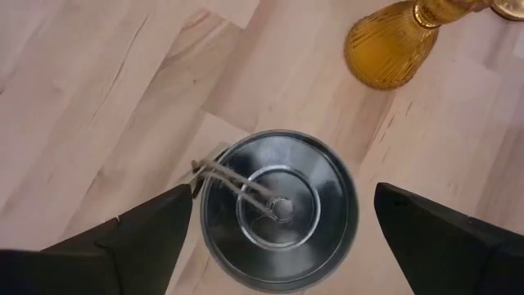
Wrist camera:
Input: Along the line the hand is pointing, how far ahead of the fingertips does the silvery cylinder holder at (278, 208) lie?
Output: 12 mm.
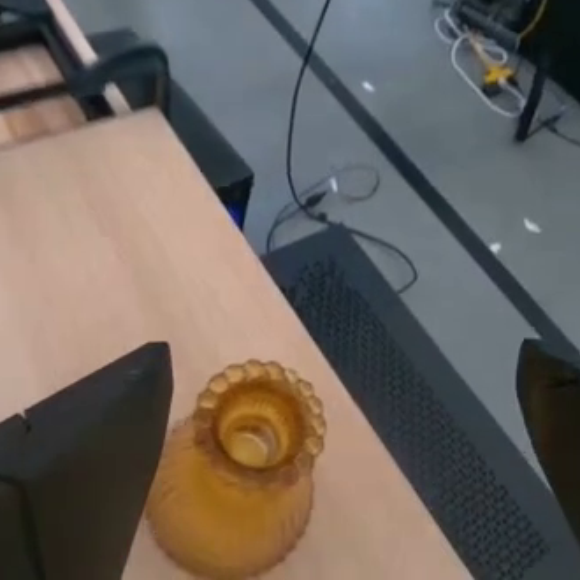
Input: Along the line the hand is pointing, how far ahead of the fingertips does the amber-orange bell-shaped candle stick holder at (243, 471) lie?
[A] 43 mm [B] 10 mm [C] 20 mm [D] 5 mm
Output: A
